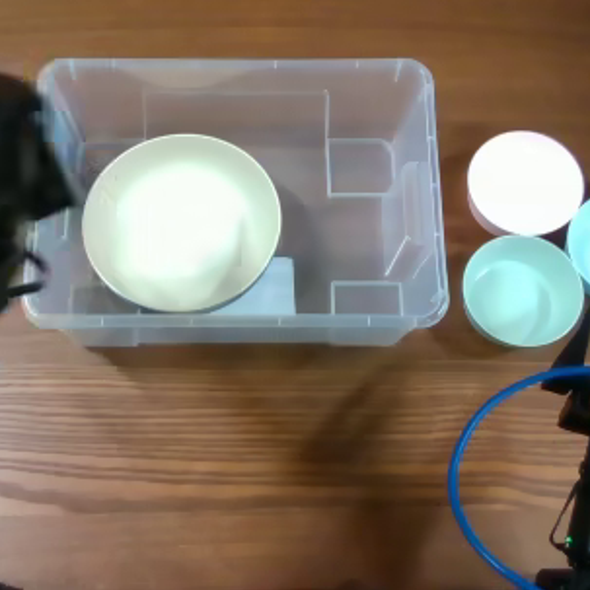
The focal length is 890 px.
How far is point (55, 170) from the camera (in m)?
0.621
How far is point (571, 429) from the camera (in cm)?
73.6
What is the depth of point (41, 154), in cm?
61.4
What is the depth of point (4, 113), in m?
0.492
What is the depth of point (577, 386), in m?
0.692
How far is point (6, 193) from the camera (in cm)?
51.6
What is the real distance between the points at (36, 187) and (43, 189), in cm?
0.5
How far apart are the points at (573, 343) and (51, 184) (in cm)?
42.5
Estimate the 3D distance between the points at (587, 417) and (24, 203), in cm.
45.7
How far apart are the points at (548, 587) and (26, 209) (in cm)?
50.0
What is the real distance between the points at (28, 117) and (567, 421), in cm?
48.6
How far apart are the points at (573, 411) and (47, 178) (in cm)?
43.9
